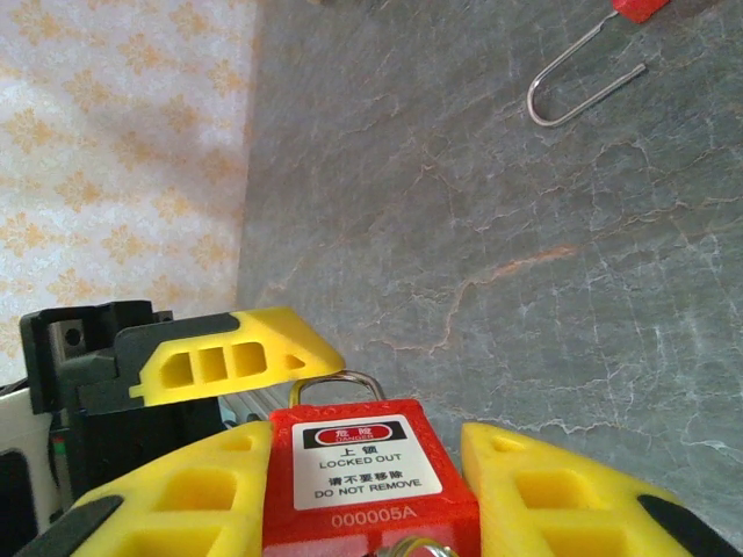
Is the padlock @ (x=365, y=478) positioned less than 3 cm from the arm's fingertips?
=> yep
